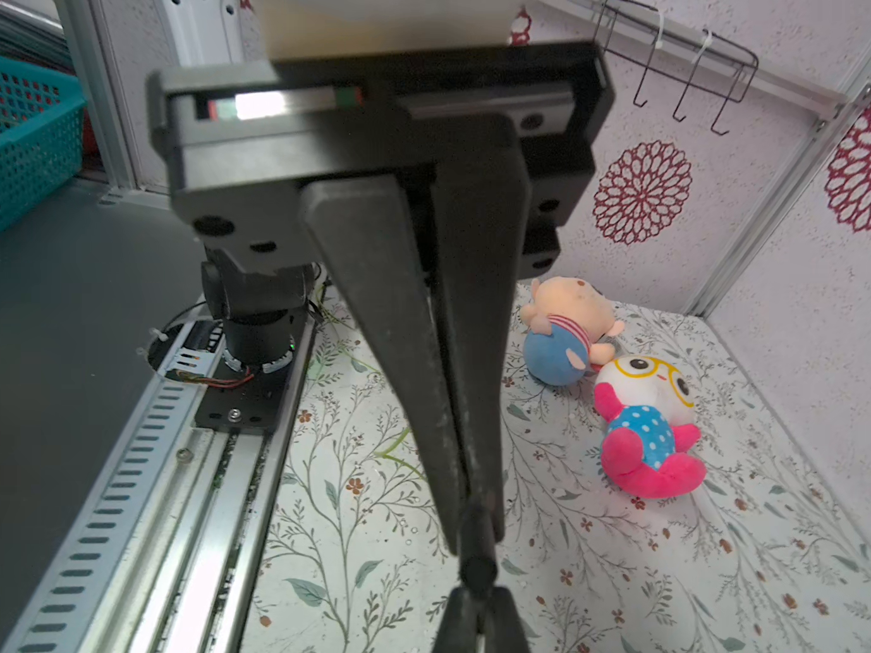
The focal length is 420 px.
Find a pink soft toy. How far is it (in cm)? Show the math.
Location: (644, 404)
Edges: (638, 355), (658, 498)
Apparent span = √((658 − 638)² + (498 − 355)²) = 144 px
Physical span ≈ 17.0 cm
Distance = focal length × physical span / apparent span = 420 × 17.0 / 144 = 49.6 cm
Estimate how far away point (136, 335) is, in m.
0.455
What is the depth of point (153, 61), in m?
0.549
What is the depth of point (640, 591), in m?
0.416
